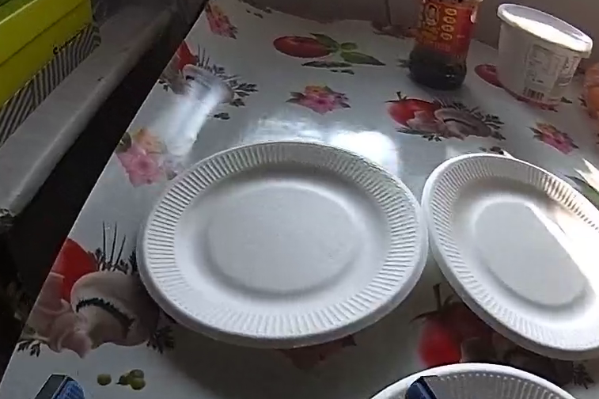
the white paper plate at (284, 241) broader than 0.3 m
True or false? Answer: False.
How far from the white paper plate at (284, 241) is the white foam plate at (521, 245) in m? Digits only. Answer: 0.167
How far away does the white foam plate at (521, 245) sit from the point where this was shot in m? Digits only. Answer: 0.296
